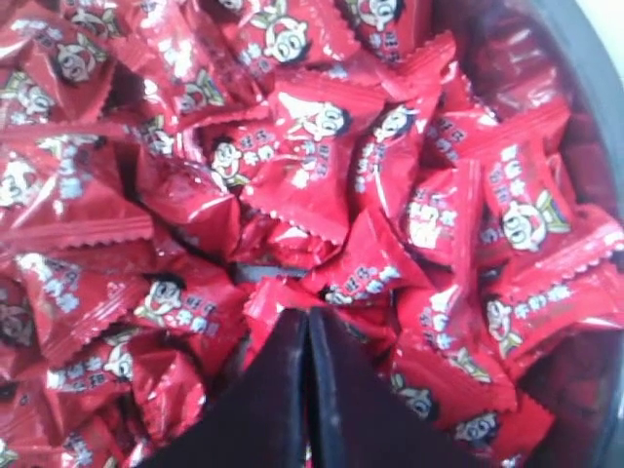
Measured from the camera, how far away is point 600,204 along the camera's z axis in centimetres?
11.2

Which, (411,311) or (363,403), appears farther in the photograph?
(411,311)

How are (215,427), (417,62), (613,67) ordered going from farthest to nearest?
(417,62)
(613,67)
(215,427)

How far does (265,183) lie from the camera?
0.417ft

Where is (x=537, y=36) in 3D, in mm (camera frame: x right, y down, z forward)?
(54, -42, 115)

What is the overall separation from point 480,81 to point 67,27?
0.115 metres

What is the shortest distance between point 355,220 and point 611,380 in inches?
2.68

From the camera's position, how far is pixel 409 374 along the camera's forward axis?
0.125 metres

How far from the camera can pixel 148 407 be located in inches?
4.81

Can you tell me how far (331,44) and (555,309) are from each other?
0.085 metres

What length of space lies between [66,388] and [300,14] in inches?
4.57

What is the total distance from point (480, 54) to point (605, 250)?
58mm

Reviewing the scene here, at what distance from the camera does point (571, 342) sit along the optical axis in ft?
0.382

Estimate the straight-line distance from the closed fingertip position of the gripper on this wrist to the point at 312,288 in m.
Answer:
0.017

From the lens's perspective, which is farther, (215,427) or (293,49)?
(293,49)

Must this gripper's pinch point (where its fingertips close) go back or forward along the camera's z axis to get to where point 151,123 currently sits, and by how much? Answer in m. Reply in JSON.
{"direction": "forward", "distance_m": 0.021}

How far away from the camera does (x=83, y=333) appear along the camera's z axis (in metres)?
0.127

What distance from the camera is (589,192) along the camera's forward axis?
11.4cm

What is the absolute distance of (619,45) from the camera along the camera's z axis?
14.6 cm

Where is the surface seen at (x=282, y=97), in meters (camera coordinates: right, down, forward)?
(-0.008, -0.031, 0.128)

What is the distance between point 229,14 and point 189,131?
0.115 ft

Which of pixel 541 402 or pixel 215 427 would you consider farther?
pixel 541 402

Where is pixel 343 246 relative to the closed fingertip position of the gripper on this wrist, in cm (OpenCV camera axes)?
(0.9, -2.3, 0.7)

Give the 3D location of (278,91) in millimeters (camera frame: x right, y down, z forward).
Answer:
(-9, -32, 128)

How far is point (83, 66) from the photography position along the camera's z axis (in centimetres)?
13.3

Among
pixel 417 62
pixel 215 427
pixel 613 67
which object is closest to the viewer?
pixel 215 427

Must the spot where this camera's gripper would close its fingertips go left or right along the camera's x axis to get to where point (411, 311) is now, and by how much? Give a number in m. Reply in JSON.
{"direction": "right", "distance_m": 0.028}
